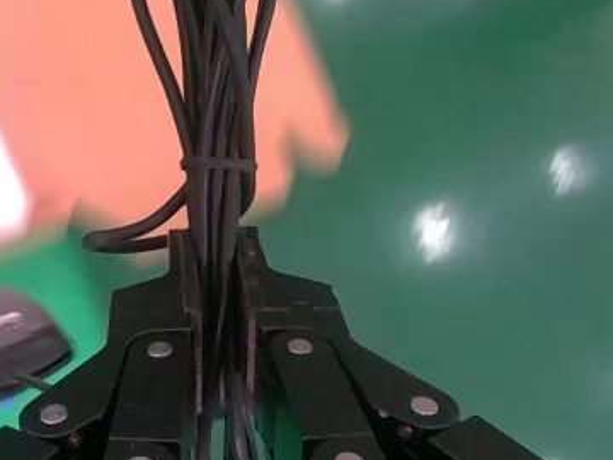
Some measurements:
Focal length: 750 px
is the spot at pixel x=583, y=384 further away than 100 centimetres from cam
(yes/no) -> No
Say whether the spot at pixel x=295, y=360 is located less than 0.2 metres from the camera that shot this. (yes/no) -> Yes
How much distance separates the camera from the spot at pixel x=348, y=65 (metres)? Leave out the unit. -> 0.718
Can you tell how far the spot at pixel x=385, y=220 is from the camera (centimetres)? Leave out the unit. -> 70.5
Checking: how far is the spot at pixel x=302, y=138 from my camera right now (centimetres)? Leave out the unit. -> 59.4
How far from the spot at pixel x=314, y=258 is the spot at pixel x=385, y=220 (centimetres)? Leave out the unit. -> 10.2
